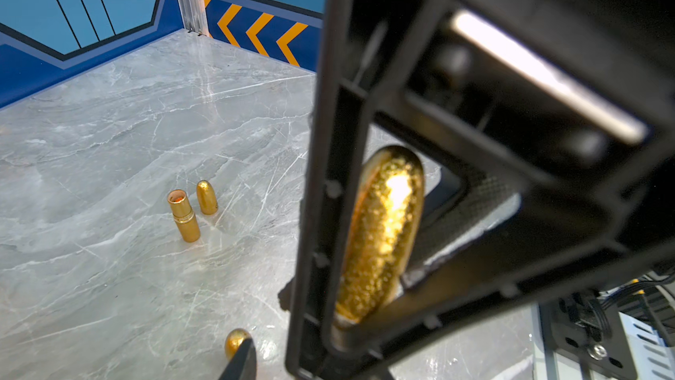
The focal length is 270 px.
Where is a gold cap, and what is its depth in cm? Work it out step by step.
Location: (204, 191)
Edge pixels: (202, 180), (211, 214)
Span in pixels = √((211 - 202)² + (214 - 180)²) = 35 px
Physical span ≈ 3.9 cm
Depth = focal length · physical span / span in pixels = 270 · 3.9 / 35 = 30.1 cm
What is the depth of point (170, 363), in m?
0.214
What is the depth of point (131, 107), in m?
0.415
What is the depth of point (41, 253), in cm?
26.0
